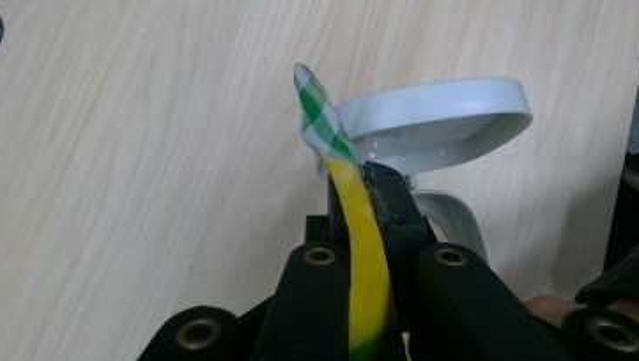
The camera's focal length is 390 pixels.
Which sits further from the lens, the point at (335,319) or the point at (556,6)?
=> point at (556,6)
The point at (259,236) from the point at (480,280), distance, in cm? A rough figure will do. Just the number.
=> 23
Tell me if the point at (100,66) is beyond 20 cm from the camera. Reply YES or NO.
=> YES
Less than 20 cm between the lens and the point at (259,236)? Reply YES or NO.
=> NO
